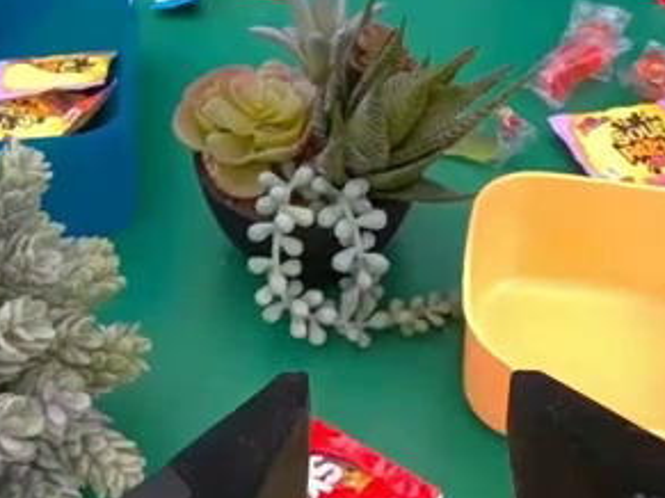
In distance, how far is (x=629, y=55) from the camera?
483 mm

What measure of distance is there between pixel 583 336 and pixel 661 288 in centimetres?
4.3

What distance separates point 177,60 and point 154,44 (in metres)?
0.03

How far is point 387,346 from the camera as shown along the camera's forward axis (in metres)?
0.32

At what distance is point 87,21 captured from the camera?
1.516ft

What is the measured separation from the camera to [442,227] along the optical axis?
0.37 m

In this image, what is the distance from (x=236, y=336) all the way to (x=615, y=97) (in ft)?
0.91

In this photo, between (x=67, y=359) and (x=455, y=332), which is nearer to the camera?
(x=67, y=359)

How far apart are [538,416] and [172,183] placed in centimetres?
32.5

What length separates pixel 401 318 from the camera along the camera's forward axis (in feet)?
1.04

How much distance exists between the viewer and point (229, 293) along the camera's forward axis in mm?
340

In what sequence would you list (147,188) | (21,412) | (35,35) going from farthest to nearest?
(35,35) > (147,188) > (21,412)

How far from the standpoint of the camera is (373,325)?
0.31 meters

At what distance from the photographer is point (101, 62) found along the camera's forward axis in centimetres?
43.1

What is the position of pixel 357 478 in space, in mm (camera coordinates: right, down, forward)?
(9, 85, 272)

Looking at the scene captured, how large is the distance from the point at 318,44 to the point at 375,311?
11.7 cm

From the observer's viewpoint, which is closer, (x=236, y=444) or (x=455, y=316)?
(x=236, y=444)

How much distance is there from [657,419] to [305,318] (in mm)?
148

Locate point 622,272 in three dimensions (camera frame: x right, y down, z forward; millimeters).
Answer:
(128, 11, 329)

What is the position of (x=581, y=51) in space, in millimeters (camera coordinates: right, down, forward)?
(154, -122, 468)

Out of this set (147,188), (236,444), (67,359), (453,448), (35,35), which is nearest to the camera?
(236,444)

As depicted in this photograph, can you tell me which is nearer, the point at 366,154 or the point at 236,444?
the point at 236,444

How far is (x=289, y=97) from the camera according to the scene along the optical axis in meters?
0.30
